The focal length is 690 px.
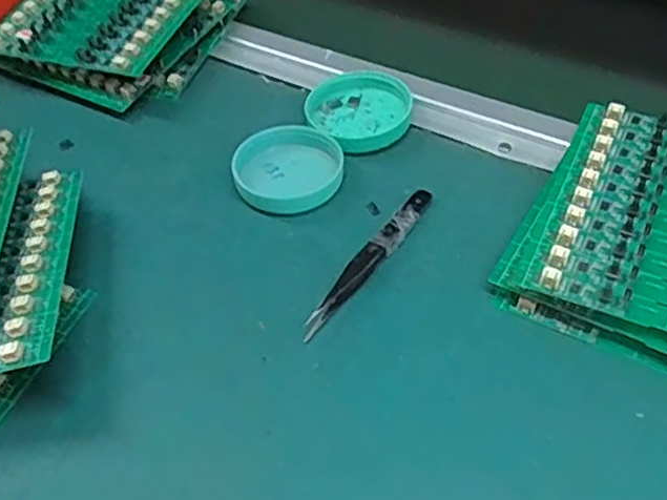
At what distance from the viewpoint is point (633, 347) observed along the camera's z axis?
32.1cm

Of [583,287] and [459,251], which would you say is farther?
[459,251]

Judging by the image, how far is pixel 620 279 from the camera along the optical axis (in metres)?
0.321

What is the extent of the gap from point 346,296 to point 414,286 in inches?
1.41

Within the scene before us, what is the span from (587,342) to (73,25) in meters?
0.410

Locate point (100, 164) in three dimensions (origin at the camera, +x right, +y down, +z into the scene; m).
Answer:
(-0.149, -0.055, 0.439)

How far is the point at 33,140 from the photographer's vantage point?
0.407 metres

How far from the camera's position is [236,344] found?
0.340 m

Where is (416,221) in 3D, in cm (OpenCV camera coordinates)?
(4.6, -1.6, 38.2)

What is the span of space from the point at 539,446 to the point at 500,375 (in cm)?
3.8

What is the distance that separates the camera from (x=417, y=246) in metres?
0.373

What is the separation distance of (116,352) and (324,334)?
10.4 centimetres

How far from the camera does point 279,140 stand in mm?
422

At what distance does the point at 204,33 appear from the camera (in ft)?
1.684

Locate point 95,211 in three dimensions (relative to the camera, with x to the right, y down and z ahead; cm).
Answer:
(-14.1, -2.3, 40.6)

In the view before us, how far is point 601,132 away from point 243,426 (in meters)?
0.246

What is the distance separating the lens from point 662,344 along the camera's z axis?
0.310 m

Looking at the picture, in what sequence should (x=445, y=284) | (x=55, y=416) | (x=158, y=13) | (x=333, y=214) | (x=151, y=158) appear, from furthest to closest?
(x=158, y=13) → (x=151, y=158) → (x=333, y=214) → (x=445, y=284) → (x=55, y=416)

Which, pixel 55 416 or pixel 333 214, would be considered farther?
pixel 333 214

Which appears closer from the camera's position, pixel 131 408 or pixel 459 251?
pixel 131 408

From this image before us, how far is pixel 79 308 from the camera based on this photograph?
0.356 m

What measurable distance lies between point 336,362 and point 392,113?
0.607ft

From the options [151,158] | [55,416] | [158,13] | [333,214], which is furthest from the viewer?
[158,13]
